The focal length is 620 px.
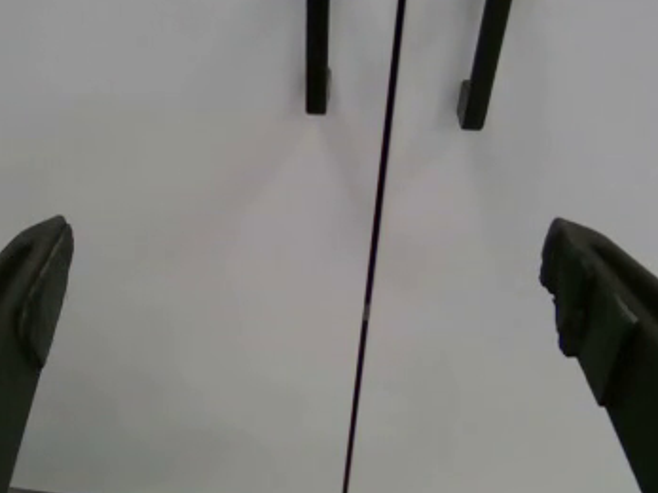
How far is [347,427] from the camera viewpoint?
50.1 cm

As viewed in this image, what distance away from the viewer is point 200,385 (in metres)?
0.50

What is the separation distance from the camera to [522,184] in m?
0.36

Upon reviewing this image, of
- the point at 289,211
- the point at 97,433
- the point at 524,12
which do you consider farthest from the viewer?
the point at 97,433

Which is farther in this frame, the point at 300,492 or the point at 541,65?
the point at 300,492

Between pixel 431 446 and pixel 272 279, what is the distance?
0.656ft

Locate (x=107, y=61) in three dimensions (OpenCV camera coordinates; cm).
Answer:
(-12.6, -10.4, 33.9)

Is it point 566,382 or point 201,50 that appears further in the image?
point 566,382

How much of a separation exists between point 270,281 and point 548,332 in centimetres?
18.6

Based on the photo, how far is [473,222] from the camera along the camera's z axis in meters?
0.38

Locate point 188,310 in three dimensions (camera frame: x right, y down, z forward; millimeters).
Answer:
(-105, 47, 452)

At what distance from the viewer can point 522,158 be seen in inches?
13.72

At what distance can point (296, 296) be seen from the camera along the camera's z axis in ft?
1.40

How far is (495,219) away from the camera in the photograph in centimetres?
37.2

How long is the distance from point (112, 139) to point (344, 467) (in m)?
0.34

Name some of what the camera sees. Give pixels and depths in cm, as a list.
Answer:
- cabinet doors (315,6): 28.9 cm

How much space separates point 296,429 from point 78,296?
0.20 m

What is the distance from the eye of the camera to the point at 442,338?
433 mm
